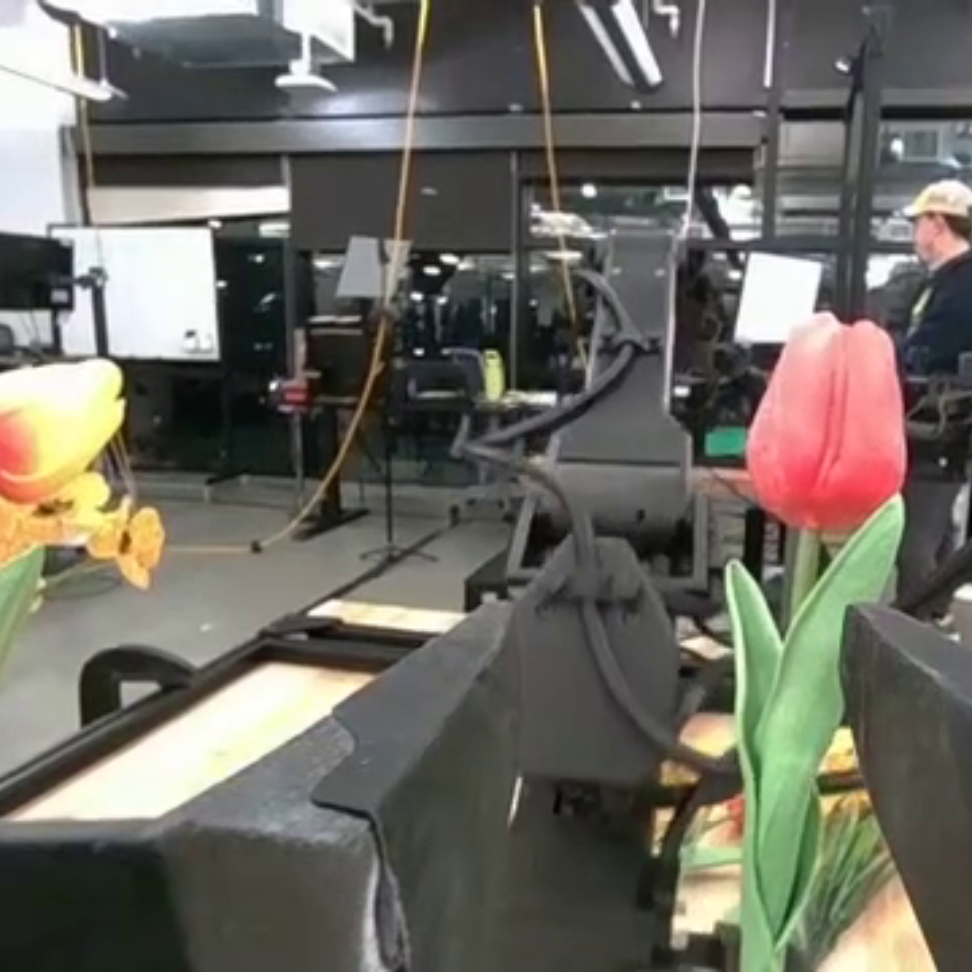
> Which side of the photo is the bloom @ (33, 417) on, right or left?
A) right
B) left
B
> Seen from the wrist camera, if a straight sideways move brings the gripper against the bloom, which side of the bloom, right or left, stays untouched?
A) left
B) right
A
